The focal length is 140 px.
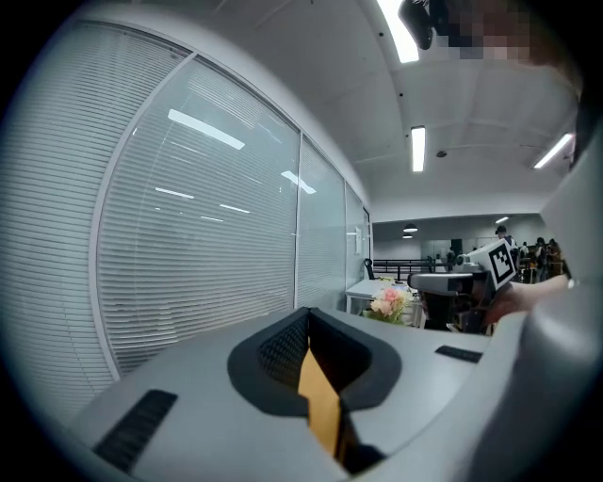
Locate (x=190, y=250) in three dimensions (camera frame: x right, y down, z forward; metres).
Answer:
(-0.480, 0.047, 0.519)

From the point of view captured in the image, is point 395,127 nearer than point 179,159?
No

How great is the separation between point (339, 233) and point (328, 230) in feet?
1.044

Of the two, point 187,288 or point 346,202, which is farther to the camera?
point 346,202

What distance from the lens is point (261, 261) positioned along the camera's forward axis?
820mm

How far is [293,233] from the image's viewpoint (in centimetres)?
105.8

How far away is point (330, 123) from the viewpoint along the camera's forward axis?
1.835m

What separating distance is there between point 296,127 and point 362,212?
2297 mm

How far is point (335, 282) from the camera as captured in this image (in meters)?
1.634

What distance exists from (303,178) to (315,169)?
271 millimetres

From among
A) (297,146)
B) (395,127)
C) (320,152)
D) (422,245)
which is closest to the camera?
(297,146)

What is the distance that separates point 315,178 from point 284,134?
0.514m

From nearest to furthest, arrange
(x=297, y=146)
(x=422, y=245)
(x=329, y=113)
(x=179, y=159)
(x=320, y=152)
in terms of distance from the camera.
(x=179, y=159) < (x=297, y=146) < (x=320, y=152) < (x=329, y=113) < (x=422, y=245)

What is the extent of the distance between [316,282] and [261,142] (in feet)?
3.987

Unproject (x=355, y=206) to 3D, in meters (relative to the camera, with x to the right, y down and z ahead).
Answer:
(0.980, -0.618, 2.495)

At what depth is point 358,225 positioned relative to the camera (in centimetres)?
256.6

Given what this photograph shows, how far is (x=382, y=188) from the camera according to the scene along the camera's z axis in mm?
3608

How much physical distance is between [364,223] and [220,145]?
3123mm

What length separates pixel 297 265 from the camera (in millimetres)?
1065

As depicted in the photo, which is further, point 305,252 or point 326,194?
point 326,194

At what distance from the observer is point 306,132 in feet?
4.120

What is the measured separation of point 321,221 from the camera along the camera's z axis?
1412 mm

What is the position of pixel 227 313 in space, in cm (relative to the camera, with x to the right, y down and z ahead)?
(-38.0, 37.1, 62.6)
